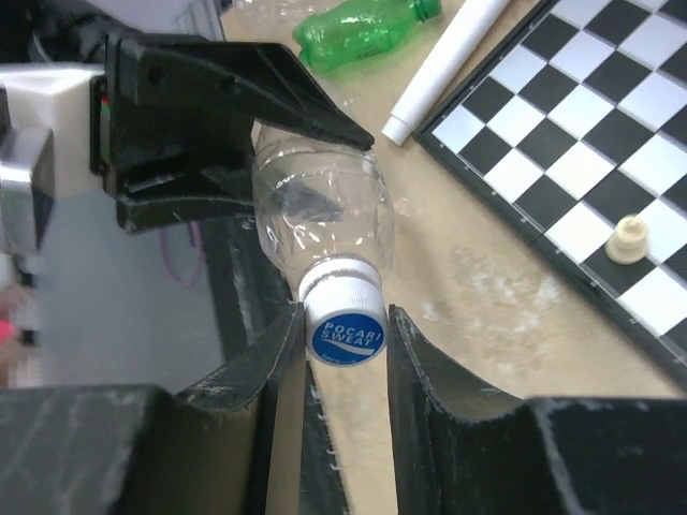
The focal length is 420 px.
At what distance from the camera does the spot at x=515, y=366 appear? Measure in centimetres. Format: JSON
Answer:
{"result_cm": 34.6}
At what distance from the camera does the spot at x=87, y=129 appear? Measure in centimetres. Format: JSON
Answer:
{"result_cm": 18.8}
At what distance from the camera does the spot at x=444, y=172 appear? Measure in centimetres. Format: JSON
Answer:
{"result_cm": 40.9}
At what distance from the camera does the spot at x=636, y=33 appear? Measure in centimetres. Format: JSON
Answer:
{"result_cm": 32.9}
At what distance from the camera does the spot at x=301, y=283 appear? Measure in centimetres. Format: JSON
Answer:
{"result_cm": 15.5}
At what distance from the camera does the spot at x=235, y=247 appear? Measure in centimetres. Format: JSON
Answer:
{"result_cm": 52.0}
